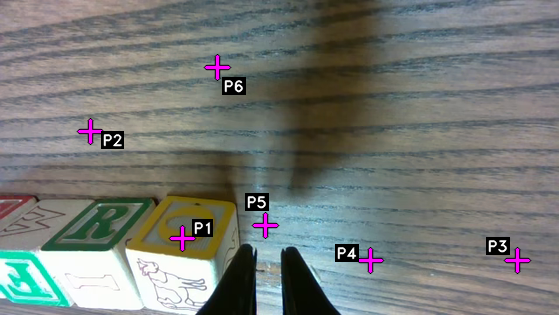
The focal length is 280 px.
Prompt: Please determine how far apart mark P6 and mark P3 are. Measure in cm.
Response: 12.9

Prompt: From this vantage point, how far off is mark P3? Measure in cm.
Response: 10.6

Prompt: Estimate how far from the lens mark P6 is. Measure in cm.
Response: 8.9

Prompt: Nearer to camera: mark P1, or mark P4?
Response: mark P1

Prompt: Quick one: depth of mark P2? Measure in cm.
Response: 10.7

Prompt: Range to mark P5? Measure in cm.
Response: 11.6

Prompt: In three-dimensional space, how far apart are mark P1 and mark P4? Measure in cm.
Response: 7.5

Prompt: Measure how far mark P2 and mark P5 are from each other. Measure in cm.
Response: 7.7

